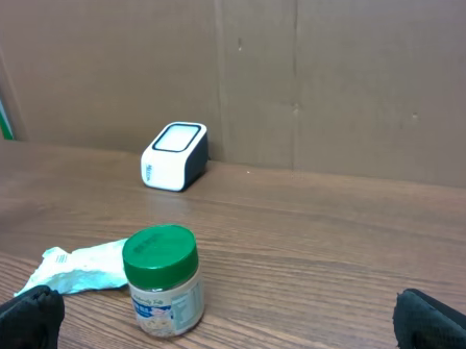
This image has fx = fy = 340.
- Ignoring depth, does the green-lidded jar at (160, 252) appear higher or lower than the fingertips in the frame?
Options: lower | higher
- higher
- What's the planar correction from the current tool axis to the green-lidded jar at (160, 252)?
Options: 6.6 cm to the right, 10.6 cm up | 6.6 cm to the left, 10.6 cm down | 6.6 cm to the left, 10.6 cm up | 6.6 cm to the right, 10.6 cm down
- 6.6 cm to the left, 10.6 cm down
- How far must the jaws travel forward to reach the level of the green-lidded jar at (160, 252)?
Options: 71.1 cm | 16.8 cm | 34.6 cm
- 16.8 cm
